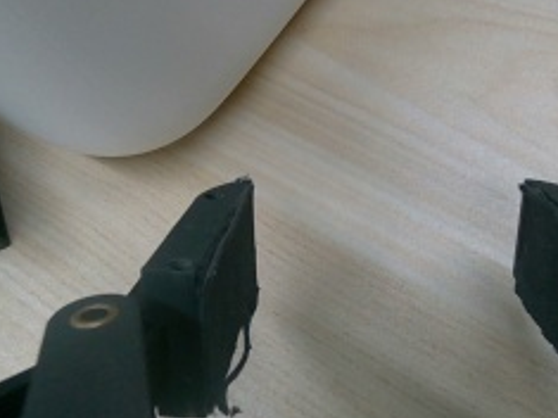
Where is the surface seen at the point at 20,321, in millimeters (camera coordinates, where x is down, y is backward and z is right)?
(28, -137, -63)

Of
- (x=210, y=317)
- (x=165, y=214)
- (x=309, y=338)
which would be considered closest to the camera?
(x=210, y=317)

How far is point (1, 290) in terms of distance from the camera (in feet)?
0.465

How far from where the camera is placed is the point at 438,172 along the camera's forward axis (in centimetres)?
12.5

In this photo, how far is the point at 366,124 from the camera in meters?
0.135

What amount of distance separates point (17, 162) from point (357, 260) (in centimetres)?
10.4

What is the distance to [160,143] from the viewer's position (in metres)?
0.132

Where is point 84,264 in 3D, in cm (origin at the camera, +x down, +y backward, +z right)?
(1.4, -13.9, -4.9)

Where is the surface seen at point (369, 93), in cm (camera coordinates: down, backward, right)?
(-3.2, -13.9, 2.5)

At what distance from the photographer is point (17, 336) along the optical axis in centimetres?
13.5

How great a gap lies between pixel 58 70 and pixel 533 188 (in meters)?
0.095

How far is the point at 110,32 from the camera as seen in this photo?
0.105 m

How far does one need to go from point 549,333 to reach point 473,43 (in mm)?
88

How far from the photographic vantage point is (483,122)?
127 millimetres

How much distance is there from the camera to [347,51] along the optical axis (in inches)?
5.76

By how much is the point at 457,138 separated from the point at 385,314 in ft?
0.159

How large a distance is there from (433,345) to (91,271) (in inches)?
3.39

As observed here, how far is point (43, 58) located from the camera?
0.105 meters

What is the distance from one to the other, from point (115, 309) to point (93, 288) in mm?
73

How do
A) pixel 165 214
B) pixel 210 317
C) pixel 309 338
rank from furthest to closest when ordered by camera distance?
pixel 165 214 → pixel 309 338 → pixel 210 317

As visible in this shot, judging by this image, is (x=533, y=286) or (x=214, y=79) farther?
(x=214, y=79)

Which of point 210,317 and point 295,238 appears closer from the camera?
point 210,317

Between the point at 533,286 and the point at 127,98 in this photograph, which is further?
the point at 127,98
